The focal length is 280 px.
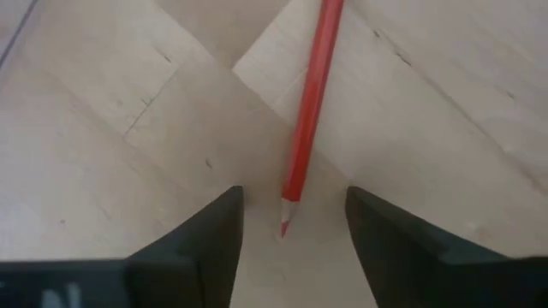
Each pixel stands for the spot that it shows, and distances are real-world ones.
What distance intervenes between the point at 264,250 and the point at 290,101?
5.6cm

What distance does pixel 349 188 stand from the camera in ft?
0.321

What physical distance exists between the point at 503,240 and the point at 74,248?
0.163 meters

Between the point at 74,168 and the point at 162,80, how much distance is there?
47 millimetres

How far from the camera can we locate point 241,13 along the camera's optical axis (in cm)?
9.4

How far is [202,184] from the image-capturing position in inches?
4.03

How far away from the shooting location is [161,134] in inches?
3.94

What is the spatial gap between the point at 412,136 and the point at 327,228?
0.045 meters

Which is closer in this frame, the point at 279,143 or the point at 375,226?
the point at 375,226

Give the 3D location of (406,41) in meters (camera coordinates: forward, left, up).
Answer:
(0.094, -0.045, 0.038)

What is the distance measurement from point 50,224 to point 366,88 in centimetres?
12.9

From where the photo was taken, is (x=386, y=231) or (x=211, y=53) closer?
(x=386, y=231)

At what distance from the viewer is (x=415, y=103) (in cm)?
9.7

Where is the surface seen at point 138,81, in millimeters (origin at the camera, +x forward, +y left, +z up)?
(98, 48, 25)

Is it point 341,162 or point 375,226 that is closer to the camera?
point 375,226

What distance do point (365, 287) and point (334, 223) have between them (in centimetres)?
2.9

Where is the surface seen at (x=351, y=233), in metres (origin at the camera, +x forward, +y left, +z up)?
(0.097, -0.027, -0.028)

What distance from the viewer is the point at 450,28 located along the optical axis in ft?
0.305

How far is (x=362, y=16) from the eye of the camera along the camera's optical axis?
0.306 feet

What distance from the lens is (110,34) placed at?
0.314 feet

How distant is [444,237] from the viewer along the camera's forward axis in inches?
2.48
